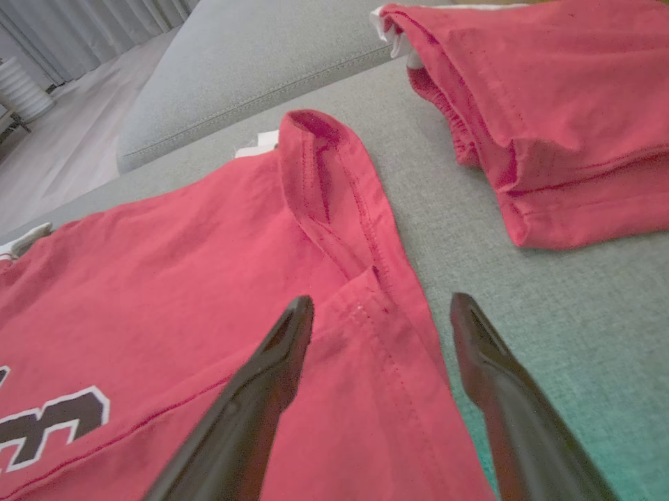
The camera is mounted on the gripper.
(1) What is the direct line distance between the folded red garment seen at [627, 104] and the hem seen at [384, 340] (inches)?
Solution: Straight line: 5.1 in.
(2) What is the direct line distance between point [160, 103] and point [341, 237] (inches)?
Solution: Straight line: 19.2 in.
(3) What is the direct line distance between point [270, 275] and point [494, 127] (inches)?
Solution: Straight line: 4.4 in.
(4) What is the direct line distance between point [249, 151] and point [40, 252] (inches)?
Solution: Straight line: 5.7 in.
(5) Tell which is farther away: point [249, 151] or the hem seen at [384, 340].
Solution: Probably point [249, 151].
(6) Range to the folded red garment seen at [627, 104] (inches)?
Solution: I'd estimate 4.7 in.
